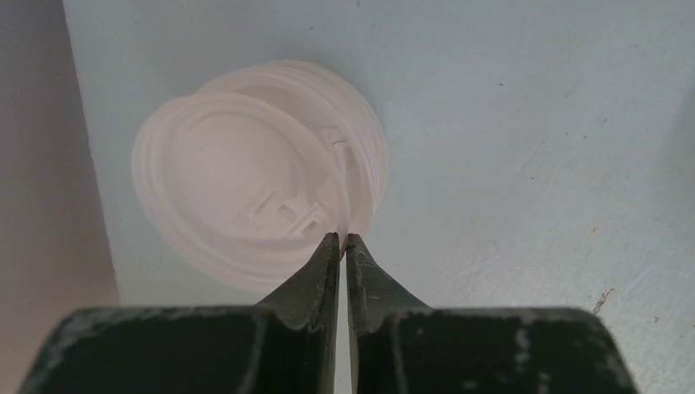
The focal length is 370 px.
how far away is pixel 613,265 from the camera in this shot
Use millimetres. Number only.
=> 161
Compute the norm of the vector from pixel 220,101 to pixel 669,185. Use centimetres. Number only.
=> 18.8
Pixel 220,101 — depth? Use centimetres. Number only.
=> 16.3
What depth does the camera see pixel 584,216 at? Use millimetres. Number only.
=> 158
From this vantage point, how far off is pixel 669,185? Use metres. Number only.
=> 0.143
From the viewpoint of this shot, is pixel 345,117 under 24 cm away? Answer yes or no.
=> Yes
